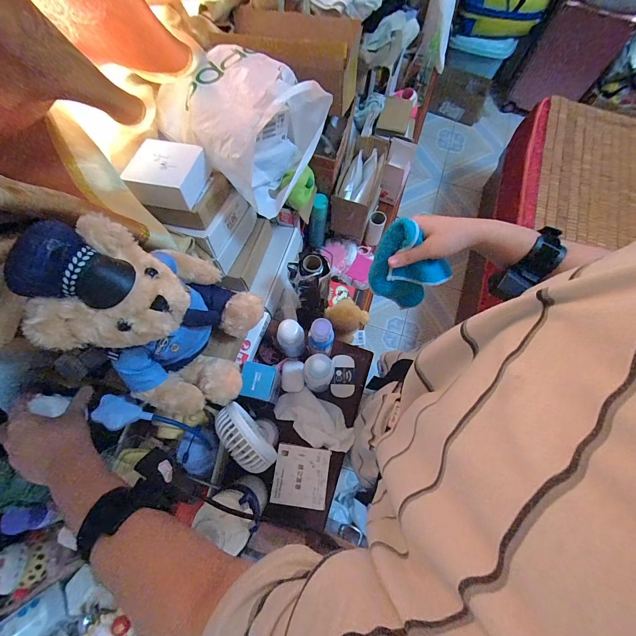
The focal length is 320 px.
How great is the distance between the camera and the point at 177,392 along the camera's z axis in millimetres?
378

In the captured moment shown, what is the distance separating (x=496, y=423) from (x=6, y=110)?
0.465m

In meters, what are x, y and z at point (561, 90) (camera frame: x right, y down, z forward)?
(1.297, -1.211, 1.677)

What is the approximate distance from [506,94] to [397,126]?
1287 millimetres

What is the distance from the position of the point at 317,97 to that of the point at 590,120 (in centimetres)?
124.2

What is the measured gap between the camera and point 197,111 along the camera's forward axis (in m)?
0.518

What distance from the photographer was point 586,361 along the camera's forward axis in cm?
17.6

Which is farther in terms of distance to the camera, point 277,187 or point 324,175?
point 324,175

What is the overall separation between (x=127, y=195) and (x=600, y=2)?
2.018 metres

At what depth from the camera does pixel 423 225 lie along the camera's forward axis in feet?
1.324

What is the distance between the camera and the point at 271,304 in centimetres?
64.9

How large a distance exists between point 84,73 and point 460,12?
1839 millimetres

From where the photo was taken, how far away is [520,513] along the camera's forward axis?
0.460 feet

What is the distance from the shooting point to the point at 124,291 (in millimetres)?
276

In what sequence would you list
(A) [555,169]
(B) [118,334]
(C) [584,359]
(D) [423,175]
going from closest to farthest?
(C) [584,359]
(B) [118,334]
(A) [555,169]
(D) [423,175]

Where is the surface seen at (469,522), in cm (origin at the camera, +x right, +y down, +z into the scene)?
(7.6, 10.2, 15.8)

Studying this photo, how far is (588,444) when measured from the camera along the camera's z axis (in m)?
0.147

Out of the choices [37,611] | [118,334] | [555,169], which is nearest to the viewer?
[118,334]

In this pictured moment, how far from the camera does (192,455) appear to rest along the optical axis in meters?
0.453

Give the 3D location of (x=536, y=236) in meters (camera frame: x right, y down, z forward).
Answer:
(0.271, -0.101, 0.391)

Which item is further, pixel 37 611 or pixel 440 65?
pixel 440 65

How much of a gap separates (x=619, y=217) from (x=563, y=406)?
4.184ft

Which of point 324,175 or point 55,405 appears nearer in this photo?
point 55,405
